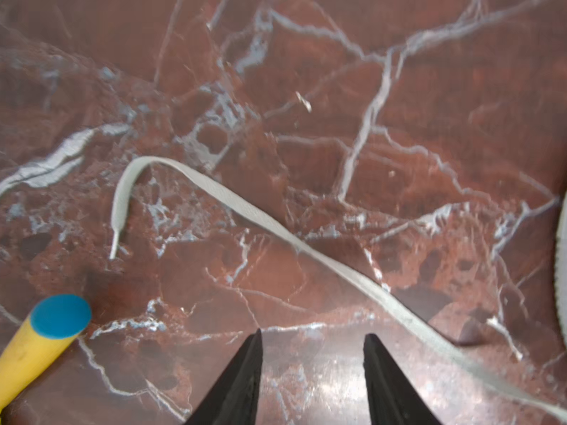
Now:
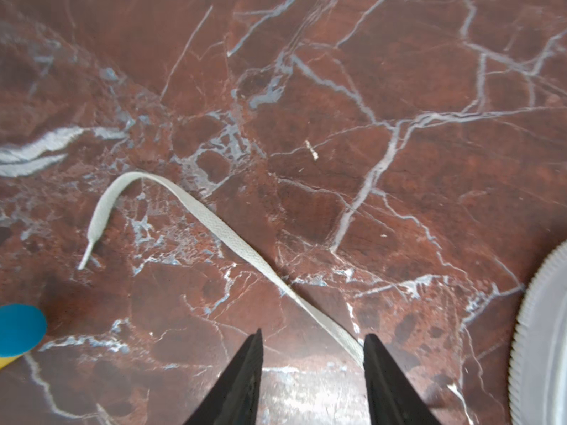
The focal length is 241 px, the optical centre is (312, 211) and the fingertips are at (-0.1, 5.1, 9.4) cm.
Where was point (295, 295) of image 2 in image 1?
[311, 251]
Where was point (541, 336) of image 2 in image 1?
out of view
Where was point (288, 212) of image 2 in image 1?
[290, 168]
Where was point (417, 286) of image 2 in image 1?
[436, 220]
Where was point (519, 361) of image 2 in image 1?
[565, 279]
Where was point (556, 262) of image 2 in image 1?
out of view
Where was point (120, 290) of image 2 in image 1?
[148, 272]
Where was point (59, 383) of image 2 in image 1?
[111, 365]
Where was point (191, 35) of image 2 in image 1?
[171, 16]
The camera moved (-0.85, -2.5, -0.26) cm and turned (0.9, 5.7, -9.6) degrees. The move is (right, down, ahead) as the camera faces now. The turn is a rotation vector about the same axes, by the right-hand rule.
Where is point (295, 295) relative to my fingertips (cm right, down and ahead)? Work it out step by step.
Match in image 1: (311, 251)
Lens distortion: small
Without the rotation = (311, 251) rotated by (-0.9, -5.7, 9.6) degrees = (280, 252)
Shift in y = 252 − 295 = -43 px
Pixels from centre = 252 − 211 = 41 px
Depth = (focal length × move down − pixels from centre × move ahead) / shift = (241 × (-2.5) − 41 × (-0.26)) / (-43) = (-602.5 − (-10.66)) / (-43) = -591.84 / (-43) = 13.8 cm
Right of the camera ≈ -0.9 cm
Down from the camera ≈ 4.5 cm
From the fingertips = (right, down, depth) − fingertips = (-0.9, 4.5, 13.8) − (-0.1, 5.1, 9.4) = (-0.8, -0.6, 4.4) cm
Is that point where the fingertips would close? no
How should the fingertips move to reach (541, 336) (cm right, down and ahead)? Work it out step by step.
Match in image 1: out of view, so can't triangulate
Depth ≈ 12.7 cm
Right of the camera ≈ 12.2 cm
Down from the camera ≈ 6.2 cm
From the fingertips = (right, down, depth) − fingertips = (12.2, 6.2, 12.7) − (-0.1, 5.1, 9.4) = (12.3, 1.1, 3.3) cm
Is that point where the fingertips would close? no
